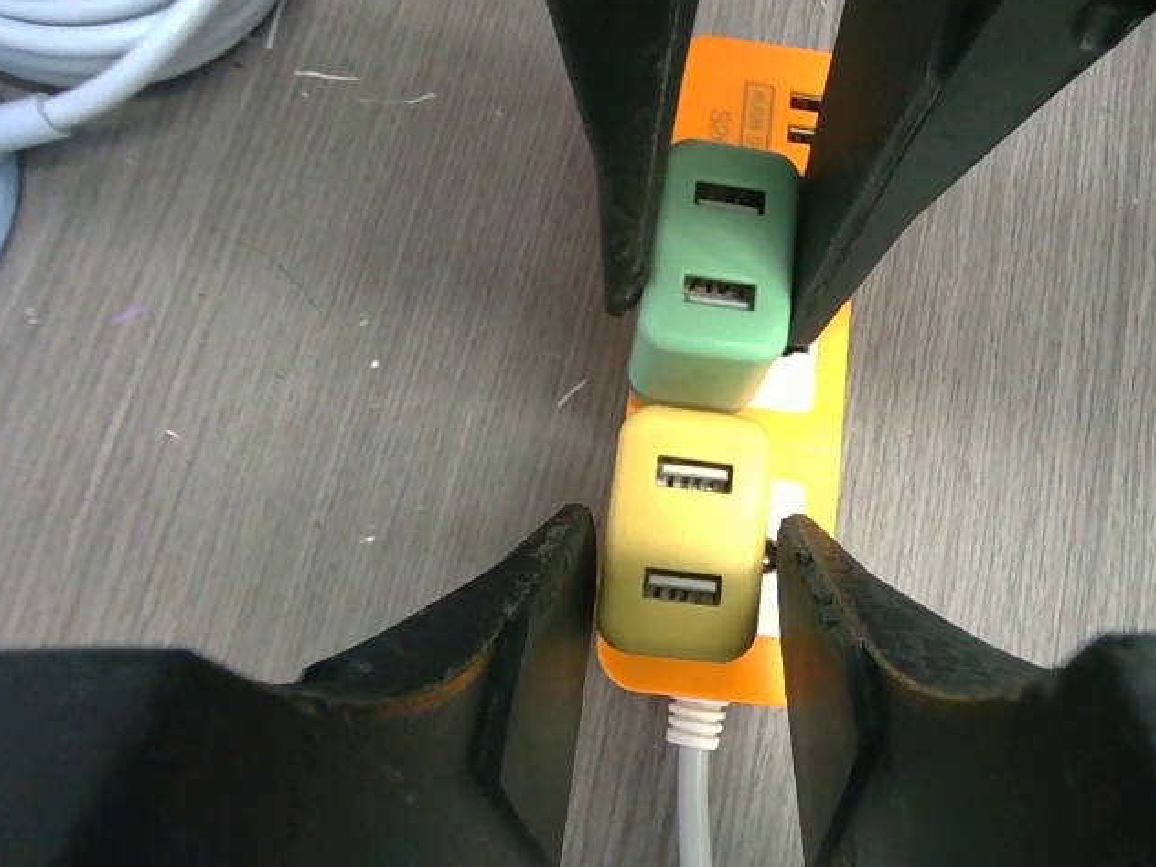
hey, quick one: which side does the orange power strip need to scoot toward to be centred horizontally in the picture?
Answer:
left
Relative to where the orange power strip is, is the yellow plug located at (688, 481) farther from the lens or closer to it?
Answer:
closer
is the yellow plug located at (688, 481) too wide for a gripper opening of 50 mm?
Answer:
no
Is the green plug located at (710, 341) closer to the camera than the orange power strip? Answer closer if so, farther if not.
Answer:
closer
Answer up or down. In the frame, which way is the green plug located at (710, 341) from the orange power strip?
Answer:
down
